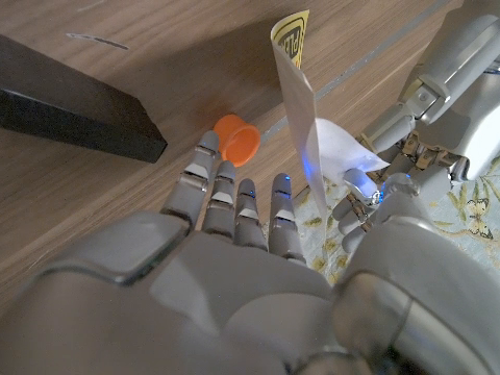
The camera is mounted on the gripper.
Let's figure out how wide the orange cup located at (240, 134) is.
Roughly 2.4 in.
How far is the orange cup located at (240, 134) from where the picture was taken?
Roughly 11.5 in.
